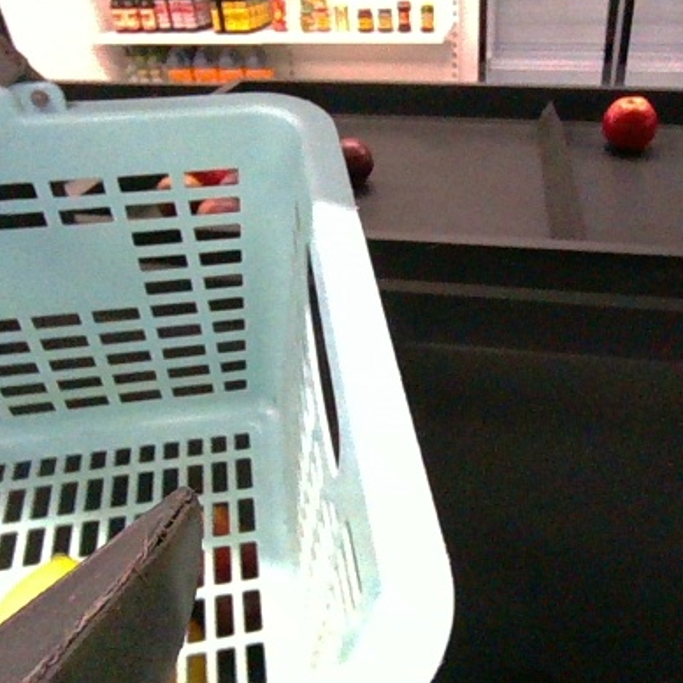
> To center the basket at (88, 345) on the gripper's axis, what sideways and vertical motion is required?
Left: 19.6 centimeters and down: 11.4 centimeters.
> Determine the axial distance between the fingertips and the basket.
25.8 centimeters.
